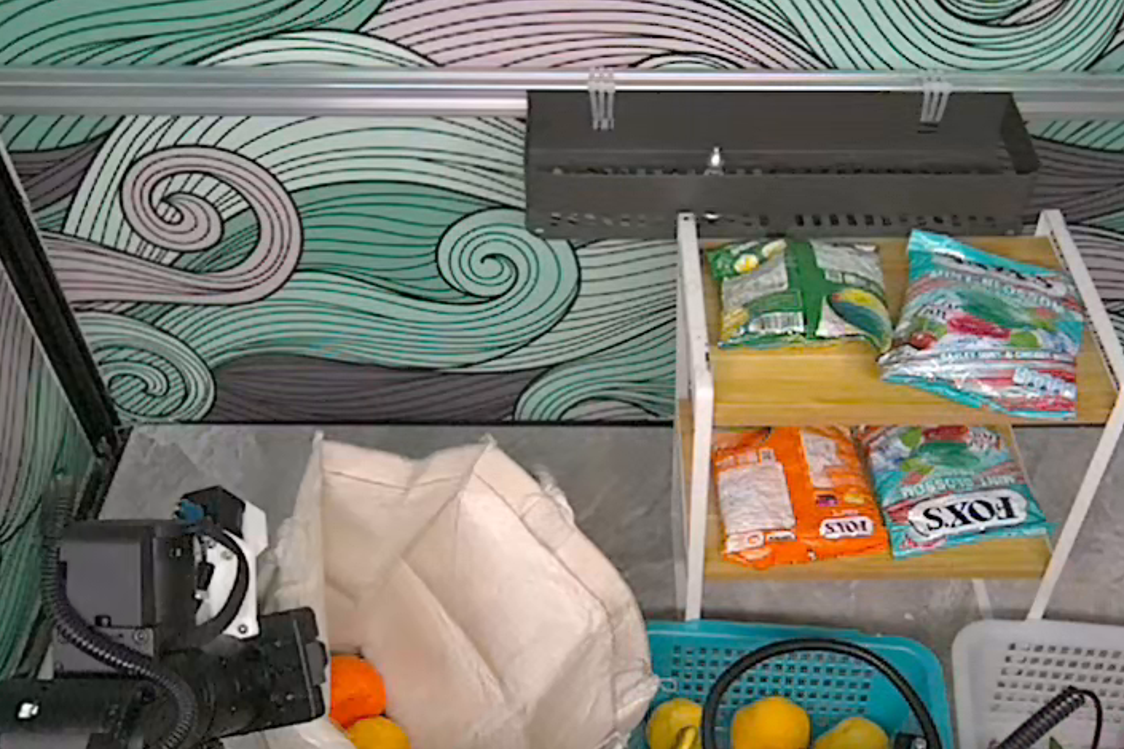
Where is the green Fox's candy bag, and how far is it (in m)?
(939, 486), 0.933 m
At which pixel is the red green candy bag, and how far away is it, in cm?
(979, 329), 78.2 cm
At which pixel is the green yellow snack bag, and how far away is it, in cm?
(786, 287), 79.7 cm
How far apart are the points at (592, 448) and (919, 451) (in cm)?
37.9
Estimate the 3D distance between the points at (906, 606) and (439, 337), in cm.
53.5
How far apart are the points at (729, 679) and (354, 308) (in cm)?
59.1
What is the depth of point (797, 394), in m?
0.785
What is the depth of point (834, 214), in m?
0.933
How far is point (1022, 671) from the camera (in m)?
0.961
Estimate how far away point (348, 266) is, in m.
1.133
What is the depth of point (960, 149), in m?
0.962
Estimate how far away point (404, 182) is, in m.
1.064
